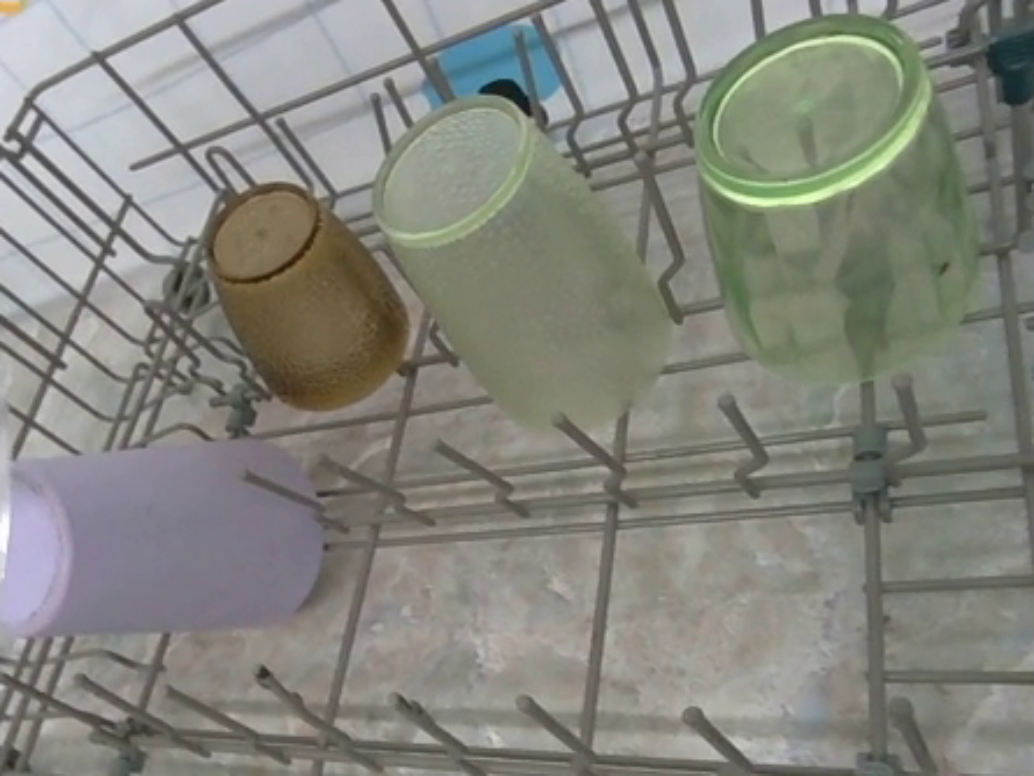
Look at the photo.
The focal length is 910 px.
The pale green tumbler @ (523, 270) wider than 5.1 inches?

No.

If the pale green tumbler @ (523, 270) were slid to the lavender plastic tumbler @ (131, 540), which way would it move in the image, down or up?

Down.

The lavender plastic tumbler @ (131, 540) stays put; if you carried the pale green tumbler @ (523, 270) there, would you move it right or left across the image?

Left.

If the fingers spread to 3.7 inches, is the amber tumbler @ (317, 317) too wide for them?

No.

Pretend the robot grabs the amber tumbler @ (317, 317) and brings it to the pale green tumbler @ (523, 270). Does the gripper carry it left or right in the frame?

Right.

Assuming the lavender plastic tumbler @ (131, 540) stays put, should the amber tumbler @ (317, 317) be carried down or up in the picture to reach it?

Down.

